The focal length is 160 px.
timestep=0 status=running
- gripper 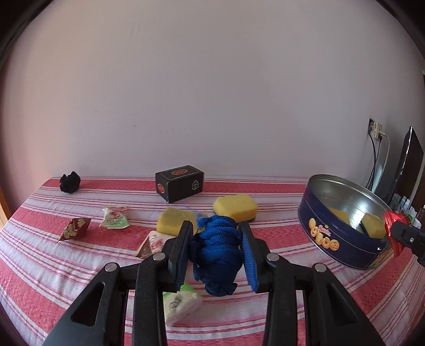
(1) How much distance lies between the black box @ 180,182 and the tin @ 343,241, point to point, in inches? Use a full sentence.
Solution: A string stretched from the black box @ 180,182 to the tin @ 343,241 would measure 11.8 in.
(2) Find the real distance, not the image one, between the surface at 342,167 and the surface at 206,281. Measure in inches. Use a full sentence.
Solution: The straight-line distance between the surface at 342,167 and the surface at 206,281 is 27.3 in.
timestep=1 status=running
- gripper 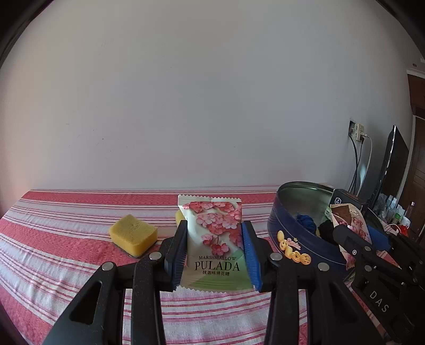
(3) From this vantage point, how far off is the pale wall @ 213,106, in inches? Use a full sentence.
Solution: The distance between the lens and the pale wall @ 213,106 is 13.6 in.
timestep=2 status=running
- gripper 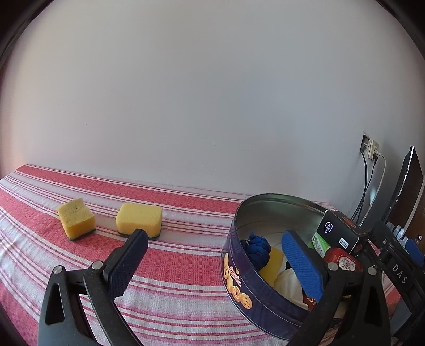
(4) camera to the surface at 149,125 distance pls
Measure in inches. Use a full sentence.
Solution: The surface at 149,125 lies at roughly 12.9 in from the camera.
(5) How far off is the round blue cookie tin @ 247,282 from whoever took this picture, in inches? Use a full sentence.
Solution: The round blue cookie tin @ 247,282 sits 5.0 in from the camera.
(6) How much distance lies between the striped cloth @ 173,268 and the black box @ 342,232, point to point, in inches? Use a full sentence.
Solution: The real-world distance between the striped cloth @ 173,268 and the black box @ 342,232 is approximately 10.1 in.
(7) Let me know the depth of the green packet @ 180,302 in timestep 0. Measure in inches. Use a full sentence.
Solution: The z-distance from the camera to the green packet @ 180,302 in timestep 0 is 4.7 in.
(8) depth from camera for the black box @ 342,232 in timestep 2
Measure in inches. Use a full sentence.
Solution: The black box @ 342,232 in timestep 2 is at a depth of 7.5 in.
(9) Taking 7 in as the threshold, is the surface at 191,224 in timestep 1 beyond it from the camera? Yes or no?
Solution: No.
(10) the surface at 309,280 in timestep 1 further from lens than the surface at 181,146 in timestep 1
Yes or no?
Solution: No.
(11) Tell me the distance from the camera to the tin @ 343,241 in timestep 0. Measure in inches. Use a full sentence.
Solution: The picture puts the tin @ 343,241 in timestep 0 at a depth of 6.9 in.
